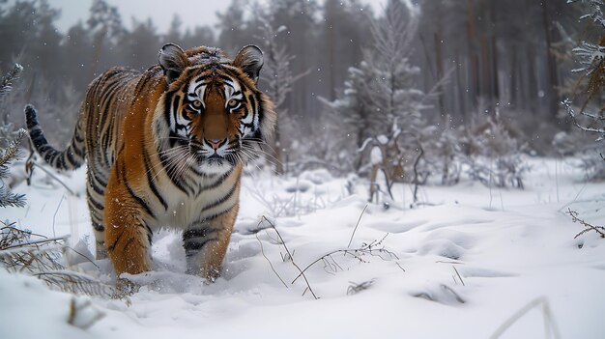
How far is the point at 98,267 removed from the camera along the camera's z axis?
295 centimetres

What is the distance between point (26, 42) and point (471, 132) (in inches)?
431

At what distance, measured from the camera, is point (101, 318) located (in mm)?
1386

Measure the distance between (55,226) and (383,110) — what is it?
7912 mm

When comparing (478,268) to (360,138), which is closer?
(478,268)

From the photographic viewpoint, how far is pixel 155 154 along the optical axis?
2.80m

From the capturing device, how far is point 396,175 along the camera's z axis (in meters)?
8.65

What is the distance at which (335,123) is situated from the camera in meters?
12.6

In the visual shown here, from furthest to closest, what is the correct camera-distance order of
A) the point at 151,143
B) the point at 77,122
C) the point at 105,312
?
the point at 77,122, the point at 151,143, the point at 105,312

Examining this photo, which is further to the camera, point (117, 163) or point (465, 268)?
point (117, 163)

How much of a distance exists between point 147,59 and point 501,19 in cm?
3054

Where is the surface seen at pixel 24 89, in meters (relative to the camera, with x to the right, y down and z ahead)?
(-5.63, -1.63, 8.66)

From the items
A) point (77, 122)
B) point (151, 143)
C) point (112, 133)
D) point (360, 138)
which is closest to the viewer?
point (151, 143)

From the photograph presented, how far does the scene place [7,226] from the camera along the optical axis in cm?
236

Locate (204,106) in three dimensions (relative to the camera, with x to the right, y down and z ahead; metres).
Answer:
(-0.63, -0.41, 2.76)

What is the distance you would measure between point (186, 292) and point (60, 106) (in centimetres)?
2076

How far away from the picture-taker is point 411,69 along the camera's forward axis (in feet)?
35.2

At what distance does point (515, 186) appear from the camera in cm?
884

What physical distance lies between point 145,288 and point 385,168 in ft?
14.8

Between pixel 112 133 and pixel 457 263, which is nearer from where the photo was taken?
pixel 457 263

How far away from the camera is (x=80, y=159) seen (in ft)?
14.7

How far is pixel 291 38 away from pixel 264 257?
3606cm

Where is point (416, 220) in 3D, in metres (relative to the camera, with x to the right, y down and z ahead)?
(1.05, 0.47, 3.96)
